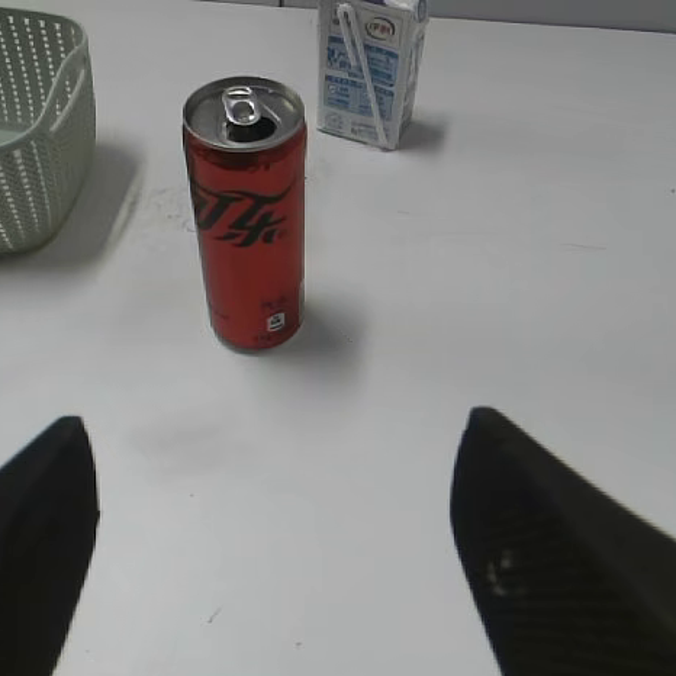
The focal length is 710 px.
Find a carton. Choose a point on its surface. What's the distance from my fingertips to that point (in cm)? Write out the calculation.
Where the fingertips would meet: at (277, 471), depth ≈ 12.1 cm
Carton: at (370, 70), depth ≈ 50.0 cm
Ahead = object depth - fingertip depth = 50.0 - 12.1 = 37.9 cm
Right of the fingertips ≈ 6.1 cm
Down from the fingertips ≈ -20.1 cm
Total distance = sqrt(ahead^2 + right^2 + down^2) = sqrt(37.9^2 + 6.1^2 + (-20.1)^2) = 43.3 cm
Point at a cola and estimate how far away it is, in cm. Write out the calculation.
Pixel: (245, 213)
Edge pixels: (193, 214), (303, 214)
Span in the image = 303 - 193 = 110 px
Real span ≈ 5.7 cm
Depth = focal length * real span / span in the image = 710 * 5.7 / 110 = 36.8 cm
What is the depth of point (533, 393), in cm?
39.4
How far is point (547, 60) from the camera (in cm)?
61.4
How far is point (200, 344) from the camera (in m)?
0.428
